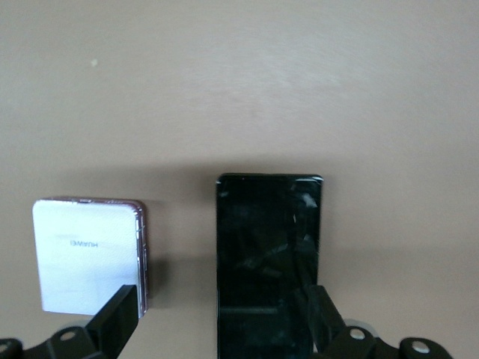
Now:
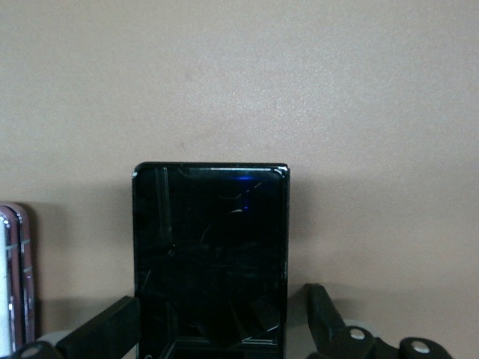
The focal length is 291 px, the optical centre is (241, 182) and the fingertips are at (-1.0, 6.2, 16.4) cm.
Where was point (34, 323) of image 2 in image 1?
[147, 280]
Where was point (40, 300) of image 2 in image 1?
[150, 264]
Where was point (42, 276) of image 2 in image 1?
[151, 249]
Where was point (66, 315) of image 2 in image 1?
[164, 273]
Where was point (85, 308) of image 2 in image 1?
[178, 269]
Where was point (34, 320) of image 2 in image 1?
[147, 278]
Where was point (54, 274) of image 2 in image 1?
[158, 248]
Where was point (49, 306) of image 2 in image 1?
[154, 268]
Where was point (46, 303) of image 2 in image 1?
[153, 266]
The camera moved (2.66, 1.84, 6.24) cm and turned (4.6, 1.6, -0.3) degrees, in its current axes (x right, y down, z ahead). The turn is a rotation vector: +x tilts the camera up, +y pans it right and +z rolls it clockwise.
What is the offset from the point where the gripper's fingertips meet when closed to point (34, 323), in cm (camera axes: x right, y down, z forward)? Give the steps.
Same point in image 1: (147, 280)
Lens distortion: small
Corrected for the turn = (147, 280) rotated by (-4.6, -1.6, 0.3) degrees = (134, 307)
Parallax in x = 134 − 34 = 100 px
Pixels from centre = 134 − 241 = -107 px
Depth = (focal length × move right − pixels from centre × move ahead) / parallax = (291 × 2.66 − (-107) × 6.24) / 100 = (774.06 − (-667.68)) / 100 = 1441.74 / 100 = 14.4 cm
Right of the camera ≈ -10.4 cm
Down from the camera ≈ 7.0 cm
Offset = (right, down, depth) − fingertips = (-10.4, 7.0, 14.4) − (-1.0, 6.2, 16.4) = (-9.4, 0.8, -2.0) cm
Is that point where the fingertips would close? no
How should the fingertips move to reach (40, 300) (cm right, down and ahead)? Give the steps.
Same point in image 1: (150, 264)
Lens distortion: small
Corrected for the turn = (150, 264) rotated by (-4.6, -1.6, 0.3) degrees = (138, 290)
Parallax in x = 138 − 40 = 98 px
Pixels from centre = 138 − 241 = -103 px
Depth = (focal length × move right − pixels from centre × move ahead) / parallax = (291 × 2.66 − (-103) × 6.24) / 98 = (774.06 − (-642.72)) / 98 = 1416.78 / 98 = 14.5 cm
Right of the camera ≈ -10.2 cm
Down from the camera ≈ 5.9 cm
Offset = (right, down, depth) − fingertips = (-10.2, 5.9, 14.5) − (-1.0, 6.2, 16.4) = (-9.2, -0.3, -1.9) cm
Is that point where the fingertips would close? no
